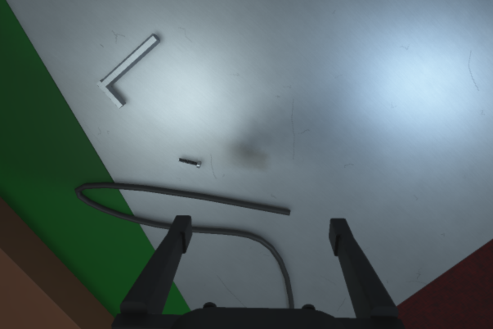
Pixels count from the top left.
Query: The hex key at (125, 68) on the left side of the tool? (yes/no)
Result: yes
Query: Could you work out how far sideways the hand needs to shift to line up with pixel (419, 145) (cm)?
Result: right 12.2
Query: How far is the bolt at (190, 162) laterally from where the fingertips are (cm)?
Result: left 5.6
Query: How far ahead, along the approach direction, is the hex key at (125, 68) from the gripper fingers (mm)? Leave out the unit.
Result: 71
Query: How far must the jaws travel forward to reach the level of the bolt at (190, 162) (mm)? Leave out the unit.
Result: 76
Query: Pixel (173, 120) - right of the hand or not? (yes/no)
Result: no
